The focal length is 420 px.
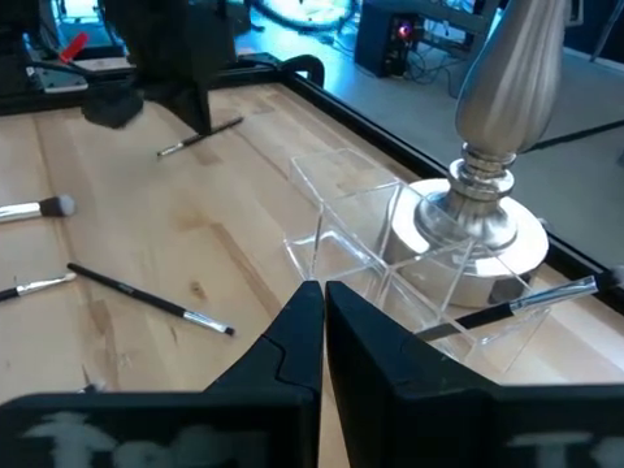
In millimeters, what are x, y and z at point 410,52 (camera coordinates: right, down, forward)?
(771, -1434, 3351)

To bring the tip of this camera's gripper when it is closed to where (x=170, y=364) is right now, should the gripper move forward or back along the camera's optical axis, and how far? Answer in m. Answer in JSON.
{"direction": "forward", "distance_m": 0.148}

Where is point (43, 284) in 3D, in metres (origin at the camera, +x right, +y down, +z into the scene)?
(-0.192, 0.036, 0.290)

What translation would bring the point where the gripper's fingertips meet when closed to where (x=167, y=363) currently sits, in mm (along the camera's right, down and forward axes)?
(-95, 63, 148)

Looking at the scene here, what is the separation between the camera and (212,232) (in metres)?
0.36

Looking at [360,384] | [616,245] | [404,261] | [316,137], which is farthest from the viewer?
[616,245]

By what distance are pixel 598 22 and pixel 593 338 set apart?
4.78m

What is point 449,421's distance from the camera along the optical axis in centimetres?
4.6

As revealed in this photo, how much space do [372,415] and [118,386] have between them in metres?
0.22

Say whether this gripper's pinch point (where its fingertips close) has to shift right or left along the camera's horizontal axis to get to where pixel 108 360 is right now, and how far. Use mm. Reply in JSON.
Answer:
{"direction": "left", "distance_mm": 130}

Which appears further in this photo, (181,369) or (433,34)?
(433,34)

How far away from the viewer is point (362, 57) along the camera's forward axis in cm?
338.3

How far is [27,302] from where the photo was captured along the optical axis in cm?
27.9

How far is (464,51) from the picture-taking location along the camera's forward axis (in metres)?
3.11

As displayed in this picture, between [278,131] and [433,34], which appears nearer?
[278,131]

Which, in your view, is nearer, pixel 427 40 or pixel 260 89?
pixel 260 89

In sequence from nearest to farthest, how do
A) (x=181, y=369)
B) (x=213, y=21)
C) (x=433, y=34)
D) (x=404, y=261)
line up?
(x=181, y=369), (x=404, y=261), (x=213, y=21), (x=433, y=34)

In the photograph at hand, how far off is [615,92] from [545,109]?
419.0 cm

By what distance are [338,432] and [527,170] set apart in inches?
95.82

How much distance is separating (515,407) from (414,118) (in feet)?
9.29

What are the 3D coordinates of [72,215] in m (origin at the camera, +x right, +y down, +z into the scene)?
(-0.209, -0.017, 0.355)

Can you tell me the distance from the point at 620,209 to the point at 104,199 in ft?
7.98

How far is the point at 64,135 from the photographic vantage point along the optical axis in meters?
0.46

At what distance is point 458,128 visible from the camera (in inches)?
11.67

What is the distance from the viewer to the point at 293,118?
1.837 feet

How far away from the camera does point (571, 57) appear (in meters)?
4.25

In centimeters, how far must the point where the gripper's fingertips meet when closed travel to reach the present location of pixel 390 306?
21.7
